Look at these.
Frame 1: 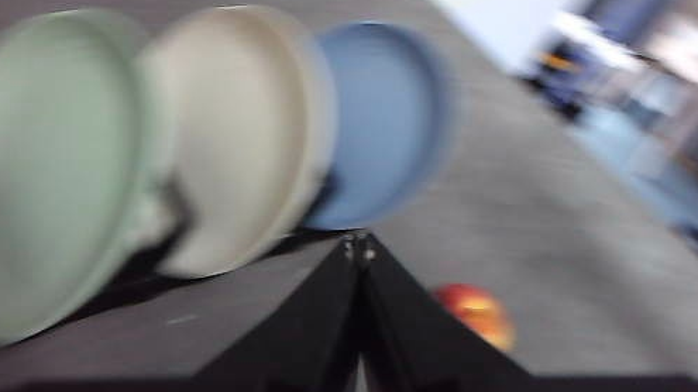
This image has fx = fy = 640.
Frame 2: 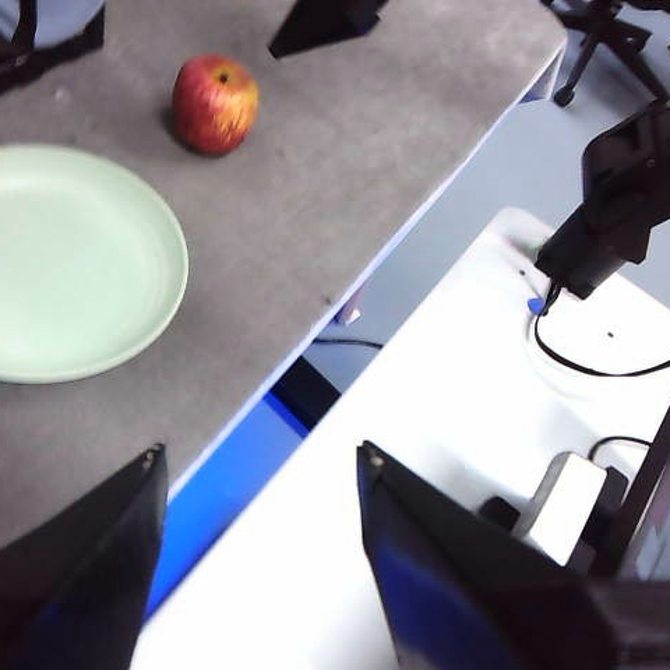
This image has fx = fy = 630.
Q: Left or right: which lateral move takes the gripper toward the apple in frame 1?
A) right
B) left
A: A)
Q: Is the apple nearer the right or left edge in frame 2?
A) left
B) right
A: A)
